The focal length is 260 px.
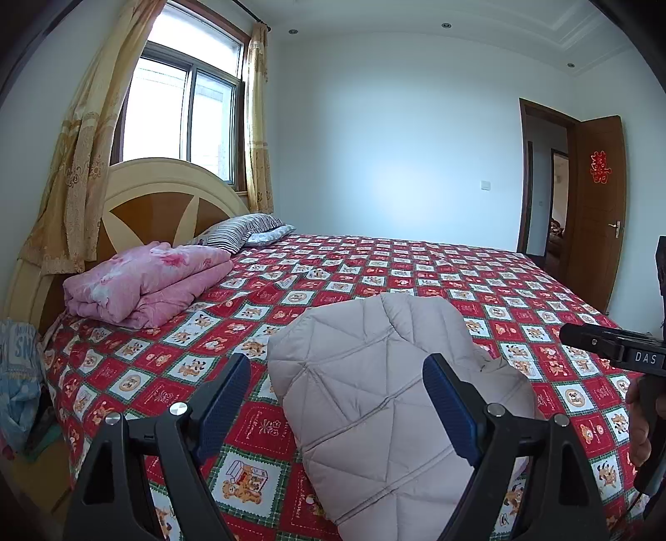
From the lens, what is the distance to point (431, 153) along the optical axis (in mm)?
2040

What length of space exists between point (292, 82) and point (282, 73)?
20.2 centimetres

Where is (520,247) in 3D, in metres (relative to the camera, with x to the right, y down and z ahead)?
(1.910, -0.412, 2.131)

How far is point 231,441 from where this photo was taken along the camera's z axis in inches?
10.72

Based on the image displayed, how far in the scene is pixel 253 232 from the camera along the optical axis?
1.388m

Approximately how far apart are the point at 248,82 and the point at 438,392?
2309 mm

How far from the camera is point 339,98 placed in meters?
2.006

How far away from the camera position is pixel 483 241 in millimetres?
2206

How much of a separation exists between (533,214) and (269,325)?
4495 millimetres

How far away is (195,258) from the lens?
0.727 metres

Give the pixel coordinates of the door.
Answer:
(600, 208)

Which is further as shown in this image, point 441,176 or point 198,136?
point 441,176

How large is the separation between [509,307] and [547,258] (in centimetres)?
417.1

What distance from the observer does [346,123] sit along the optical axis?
209.7cm

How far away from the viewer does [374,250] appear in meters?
1.248

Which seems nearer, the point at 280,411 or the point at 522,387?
the point at 522,387

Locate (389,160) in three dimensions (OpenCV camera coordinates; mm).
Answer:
(500, -1182, 2151)

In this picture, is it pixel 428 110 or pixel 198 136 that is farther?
pixel 428 110

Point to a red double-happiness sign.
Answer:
[600,167]
